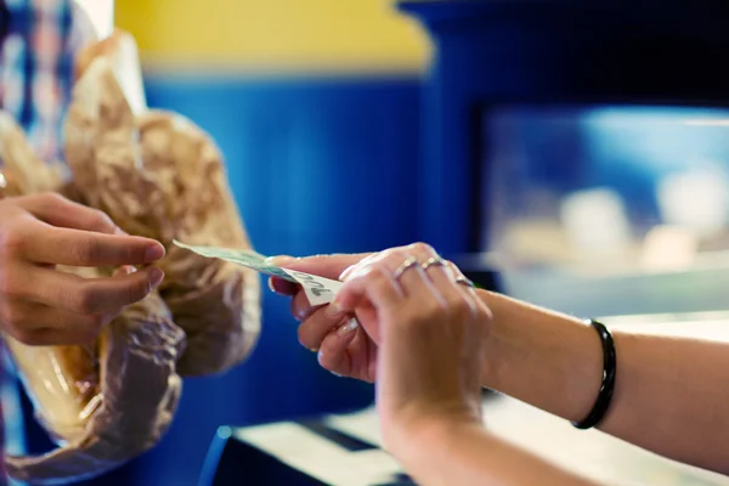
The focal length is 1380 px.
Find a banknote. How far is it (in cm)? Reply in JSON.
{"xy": [260, 265], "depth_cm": 77.9}
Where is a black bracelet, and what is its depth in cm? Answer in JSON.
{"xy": [606, 379], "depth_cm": 88.0}
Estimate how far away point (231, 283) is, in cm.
90.1
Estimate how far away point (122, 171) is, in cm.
87.7
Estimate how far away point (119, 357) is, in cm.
83.3
